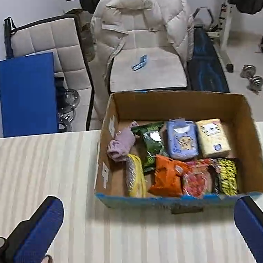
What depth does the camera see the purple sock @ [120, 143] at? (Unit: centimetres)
44.9 cm
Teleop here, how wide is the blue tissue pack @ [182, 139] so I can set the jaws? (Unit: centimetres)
6.9 cm
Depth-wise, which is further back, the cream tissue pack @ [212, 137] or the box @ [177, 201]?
The cream tissue pack
